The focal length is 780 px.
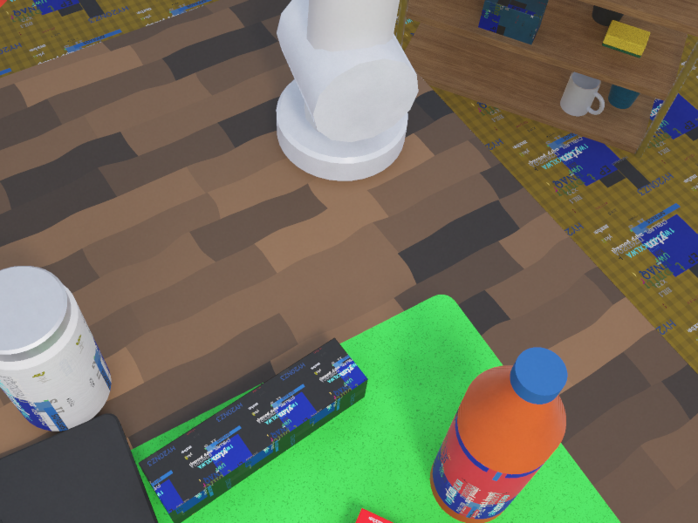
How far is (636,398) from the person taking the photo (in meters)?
0.667

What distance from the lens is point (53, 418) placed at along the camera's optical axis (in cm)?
59.5

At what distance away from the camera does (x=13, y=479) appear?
1.929ft

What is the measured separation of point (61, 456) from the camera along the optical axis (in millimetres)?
600

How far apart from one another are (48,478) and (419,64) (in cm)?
151.6

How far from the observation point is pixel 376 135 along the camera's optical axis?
0.766m

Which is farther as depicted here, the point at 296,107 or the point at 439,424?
the point at 296,107

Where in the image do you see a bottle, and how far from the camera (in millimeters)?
(500, 436), 471 millimeters

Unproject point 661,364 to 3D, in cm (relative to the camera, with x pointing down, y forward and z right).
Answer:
(9.2, 68.6, 27.7)

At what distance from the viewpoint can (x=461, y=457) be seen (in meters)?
0.517

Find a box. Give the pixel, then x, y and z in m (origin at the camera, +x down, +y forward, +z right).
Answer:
(253, 431), at (0.129, 0.592, -0.073)

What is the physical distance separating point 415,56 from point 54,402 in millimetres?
1525

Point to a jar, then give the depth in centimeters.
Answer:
(48, 351), 52.5 centimeters

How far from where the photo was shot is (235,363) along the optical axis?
2.178ft

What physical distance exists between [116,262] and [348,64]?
0.277m

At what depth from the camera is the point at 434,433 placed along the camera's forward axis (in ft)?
2.097

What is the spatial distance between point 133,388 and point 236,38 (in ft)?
1.412

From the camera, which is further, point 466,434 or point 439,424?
point 439,424

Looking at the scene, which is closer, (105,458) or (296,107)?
(105,458)

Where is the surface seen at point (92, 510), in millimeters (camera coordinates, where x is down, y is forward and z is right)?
(186, 579, -192)
